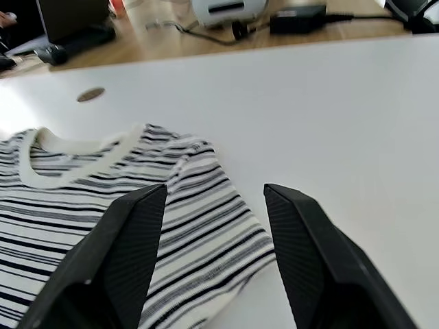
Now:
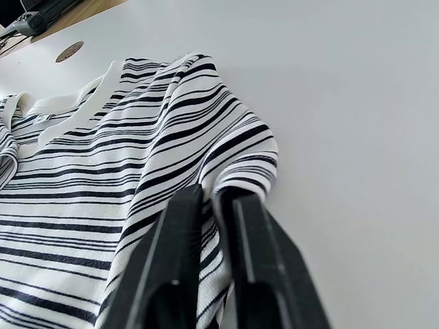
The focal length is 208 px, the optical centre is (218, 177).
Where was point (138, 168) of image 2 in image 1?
hidden
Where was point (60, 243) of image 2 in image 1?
hidden
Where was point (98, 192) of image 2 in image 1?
hidden
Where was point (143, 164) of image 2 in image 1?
hidden
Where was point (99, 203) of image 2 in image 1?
hidden
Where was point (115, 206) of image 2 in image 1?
hidden
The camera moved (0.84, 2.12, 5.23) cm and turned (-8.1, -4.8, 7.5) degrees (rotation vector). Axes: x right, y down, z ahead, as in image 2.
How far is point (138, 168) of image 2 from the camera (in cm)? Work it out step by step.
In image 1: hidden, so can't triangulate
Depth by eye ~ 13.4 cm
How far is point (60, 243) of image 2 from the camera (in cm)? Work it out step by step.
In image 1: hidden, so can't triangulate
Depth by eye ~ 12.4 cm
